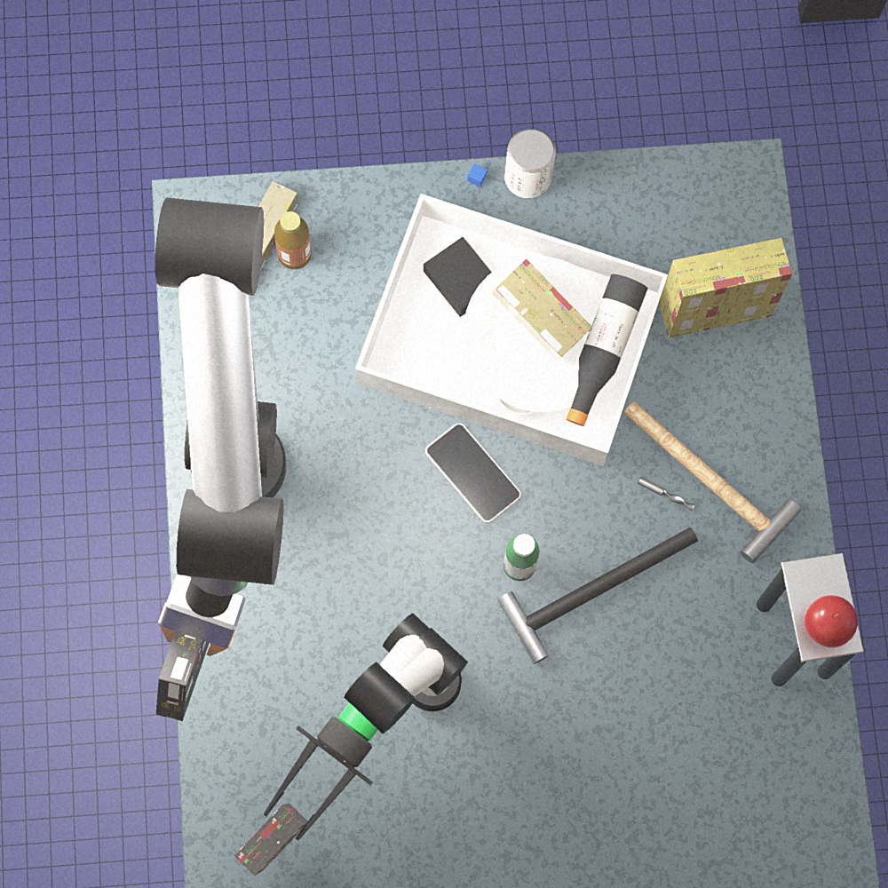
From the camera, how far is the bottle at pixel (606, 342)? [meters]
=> 3.30 meters
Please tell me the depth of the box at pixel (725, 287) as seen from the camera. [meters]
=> 3.24 meters
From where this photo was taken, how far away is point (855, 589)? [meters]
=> 4.15 meters
